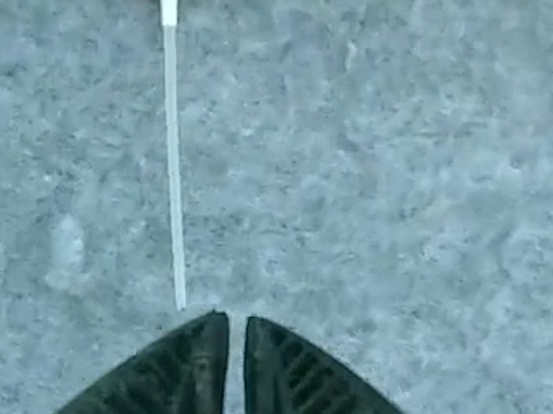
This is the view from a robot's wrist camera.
Point (x=545, y=162) lies at roughly 8 inches from the camera.
Relative to the camera, point (x=42, y=336) sits at a depth of 9 inches.
The distance from the camera to point (x=384, y=77) is 8 inches.
Point (x=526, y=398) appears at a camera distance of 9 inches.
The distance between the lens and point (x=440, y=93) is 8 inches.
The segment joining point (x=526, y=398) and point (x=42, y=336) has a length of 6 inches.
Judging by eye, point (x=401, y=317) is 8 inches from the camera.
